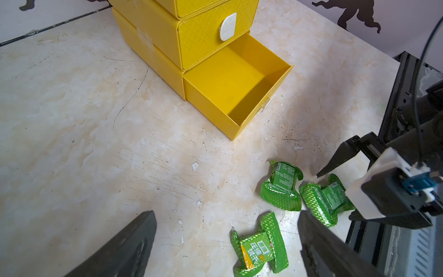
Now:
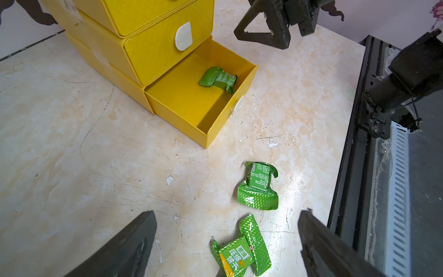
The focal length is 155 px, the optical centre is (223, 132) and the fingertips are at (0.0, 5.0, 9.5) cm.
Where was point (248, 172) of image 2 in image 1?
[272, 170]
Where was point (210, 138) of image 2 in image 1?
[239, 130]
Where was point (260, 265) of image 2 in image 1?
[279, 263]
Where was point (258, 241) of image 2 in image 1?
[278, 239]
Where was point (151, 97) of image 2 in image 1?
[188, 82]
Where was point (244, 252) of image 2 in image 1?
[265, 247]
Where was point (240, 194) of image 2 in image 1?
[263, 191]
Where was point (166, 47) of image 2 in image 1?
[211, 35]
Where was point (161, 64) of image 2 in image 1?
[202, 51]
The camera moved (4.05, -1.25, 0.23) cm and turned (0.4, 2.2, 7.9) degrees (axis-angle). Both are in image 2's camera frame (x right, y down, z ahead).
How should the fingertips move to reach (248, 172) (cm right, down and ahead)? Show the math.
Match in image 1: (272, 170)
Lens distortion: small
With the camera's turn undone = (272, 170) rotated by (-0.4, -2.2, -7.9) degrees = (270, 164)
Shift in x = 270 - 248 = 22 px
Pixels from centre = 270 - 223 = 47 px
Depth = (focal length * move right - pixels from centre * move ahead) / shift = (155 * 4.05 - 47 * 0.23) / 22 = (627.75 - 10.81) / 22 = 616.94 / 22 = 28.0 cm
Right of the camera ≈ 4.6 cm
Down from the camera ≈ 6.6 cm
Offset = (right, down, depth) - fingertips = (4.6, 6.6, 28.0) - (0.0, 5.0, 9.5) = (4.6, 1.6, 18.5) cm
Would the fingertips close on that exact spot? no
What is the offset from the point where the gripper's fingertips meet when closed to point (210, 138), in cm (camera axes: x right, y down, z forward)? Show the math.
Match in image 1: (239, 130)
Lens distortion: small
With the camera's turn undone = (239, 130) rotated by (-0.4, -2.2, -7.9) degrees = (233, 129)
Shift in x = 233 - 210 = 23 px
Pixels from centre = 233 - 223 = 10 px
Depth = (focal length * move right - pixels from centre * move ahead) / shift = (155 * 4.05 - 10 * 0.23) / 23 = (627.75 - 2.3) / 23 = 625.45 / 23 = 27.2 cm
Right of the camera ≈ -2.2 cm
Down from the camera ≈ 0.9 cm
Offset = (right, down, depth) - fingertips = (-2.2, 0.9, 27.2) - (0.0, 5.0, 9.5) = (-2.2, -4.1, 17.7) cm
Would the fingertips close on that exact spot? no
